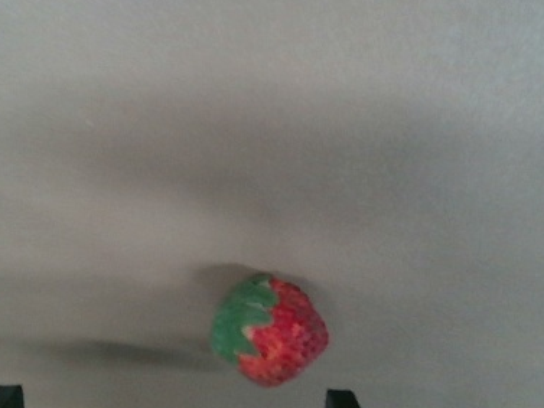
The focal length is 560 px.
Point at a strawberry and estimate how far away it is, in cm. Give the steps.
Pixel: (270, 330)
Edges: (229, 292), (305, 368)
Size in the image = √((305 − 229)² + (368 − 292)²) = 107 px
Physical size ≈ 3.2 cm
Distance = focal length × physical size ÷ size in the image = 560 × 3.2 ÷ 107 = 16.7 cm
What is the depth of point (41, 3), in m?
0.155
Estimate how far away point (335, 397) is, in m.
0.142
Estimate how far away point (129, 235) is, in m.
0.177
